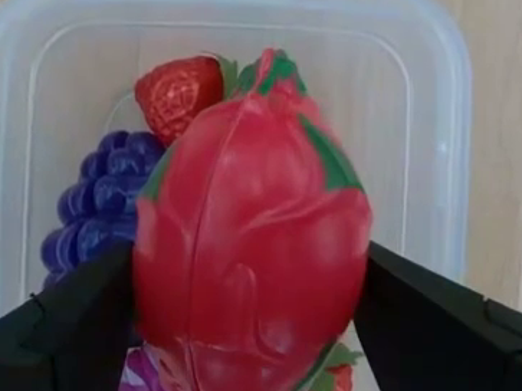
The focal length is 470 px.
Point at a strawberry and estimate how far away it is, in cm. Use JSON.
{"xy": [174, 94], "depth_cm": 13.6}
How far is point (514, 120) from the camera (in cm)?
16.2
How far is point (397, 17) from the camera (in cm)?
16.3
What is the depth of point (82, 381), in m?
0.070
